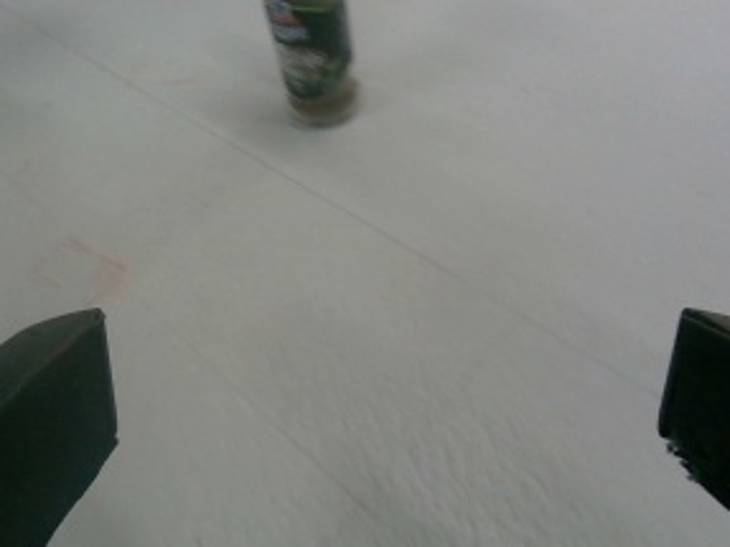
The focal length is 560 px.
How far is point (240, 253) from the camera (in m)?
0.253
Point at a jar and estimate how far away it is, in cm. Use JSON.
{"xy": [314, 57], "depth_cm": 25.7}
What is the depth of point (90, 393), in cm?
7.9
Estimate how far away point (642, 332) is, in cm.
20.3
